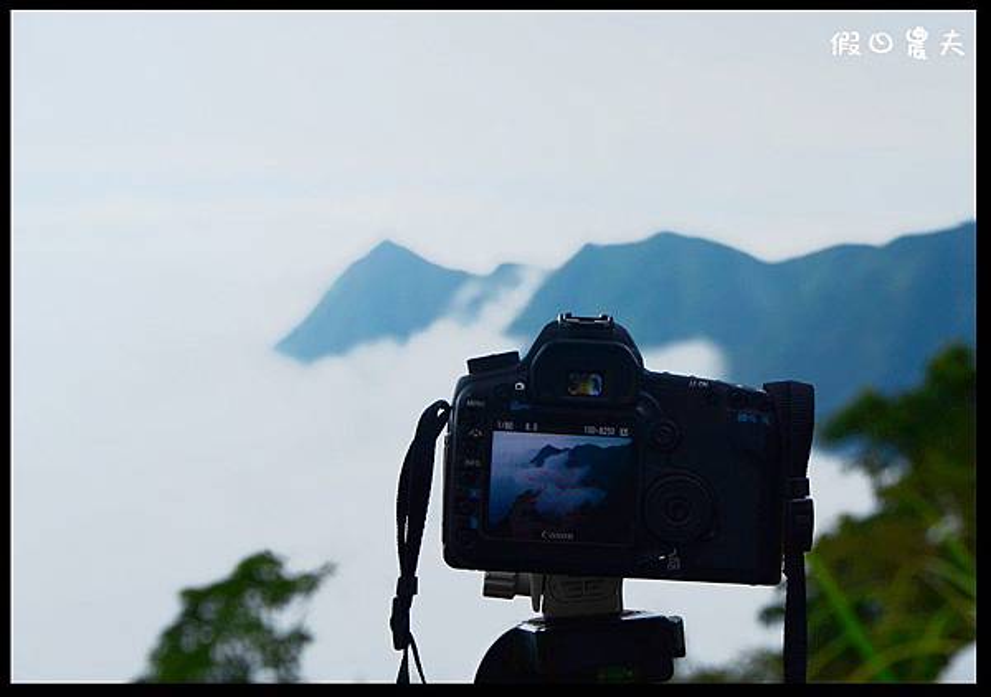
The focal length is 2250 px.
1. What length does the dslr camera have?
158 mm
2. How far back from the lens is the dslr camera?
978 mm
